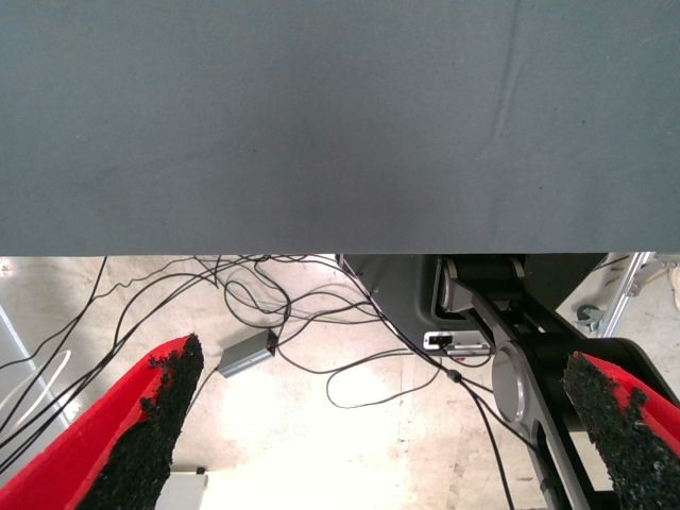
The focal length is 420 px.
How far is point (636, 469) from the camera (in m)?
0.07
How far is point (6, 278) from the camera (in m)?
1.37
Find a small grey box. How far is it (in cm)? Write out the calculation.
Pixel: (258, 347)
Edge pixels: (218, 367), (277, 339)
Apparent size = sqrt((277 - 218)^2 + (367 - 339)^2) = 65 px
Real size: about 23.9 cm
Distance from the camera = focal length * real size / apparent size = 420 * 23.9 / 65 = 154.4 cm
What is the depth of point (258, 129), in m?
0.21
